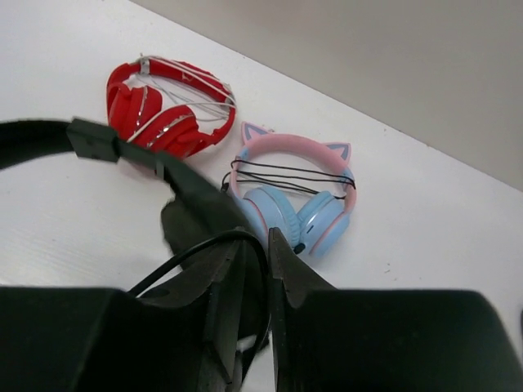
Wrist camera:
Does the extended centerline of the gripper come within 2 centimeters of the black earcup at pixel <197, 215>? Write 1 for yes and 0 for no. 0
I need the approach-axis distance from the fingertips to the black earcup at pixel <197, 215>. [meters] 0.024 meters
